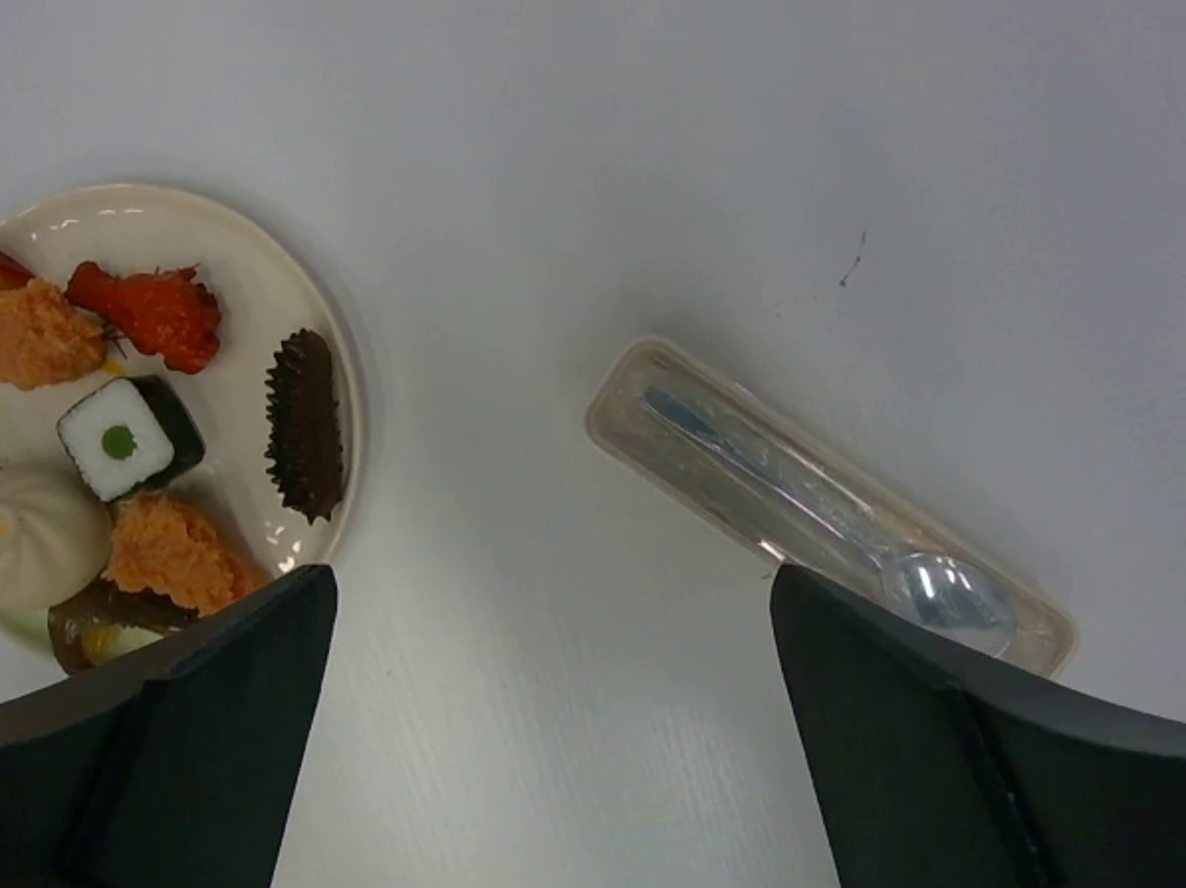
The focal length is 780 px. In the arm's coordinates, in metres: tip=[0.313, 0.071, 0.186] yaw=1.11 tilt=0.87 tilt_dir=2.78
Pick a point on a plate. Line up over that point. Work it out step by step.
Plate: at (125, 228)
Spot straight below the gripper: (607, 527)
Gap right in the image ≈ -0.203 m
Gap up in the image ≈ 0.129 m
Image right, in the arm's axes = (cos(yaw), sin(yaw)) = (cos(1.11), sin(1.11)) = (0.445, 0.896)
Image up, in the arm's axes = (-sin(yaw), cos(yaw)) = (-0.896, 0.445)
Move = gap right · image right + gap up · image up = -0.203 · (0.445, 0.896) + 0.129 · (-0.896, 0.445) = (-0.206, -0.124) m
Target = tip + move = (0.313, 0.071) + (-0.206, -0.124) = (0.107, -0.053) m
Length of the move = √((-0.206)² + (-0.124)²) = 0.240 m
Lined up already (within 0.02 m)? 0.240 ≥ 0.02, so no
